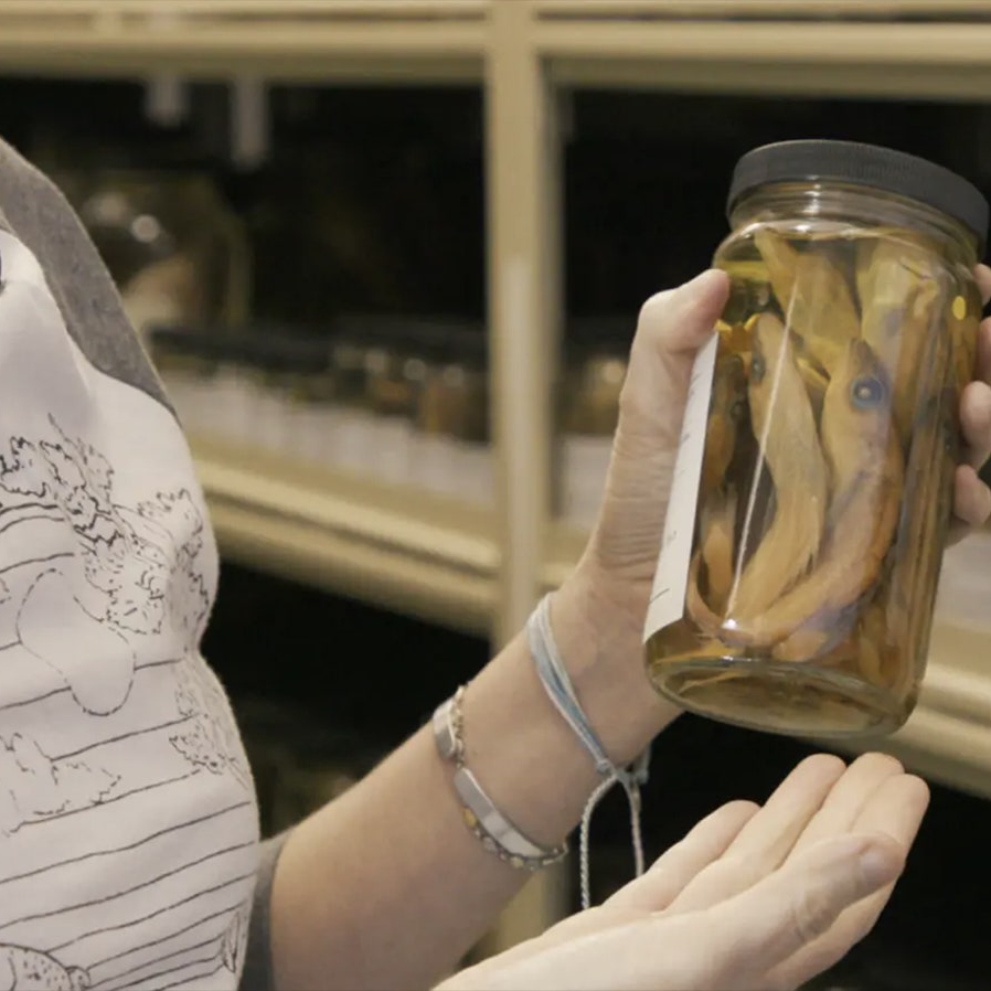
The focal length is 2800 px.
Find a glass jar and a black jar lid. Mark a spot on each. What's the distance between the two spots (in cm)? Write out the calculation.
Glass jar: pixel (821, 444), depth ≈ 76.3 cm
Black jar lid: pixel (862, 173), depth ≈ 77.4 cm
Offset across the image ≈ 7.6 cm
Depth offset = 77.4 - 76.3 = 1.1 cm
Distance = √(offset across the image² + depth offset²) = √(7.6² + 1.1²) = 7.7 cm
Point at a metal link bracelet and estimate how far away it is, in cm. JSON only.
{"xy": [480, 802], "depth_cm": 92.8}
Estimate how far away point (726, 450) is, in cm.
77.5
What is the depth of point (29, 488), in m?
0.808
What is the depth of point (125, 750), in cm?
81.3
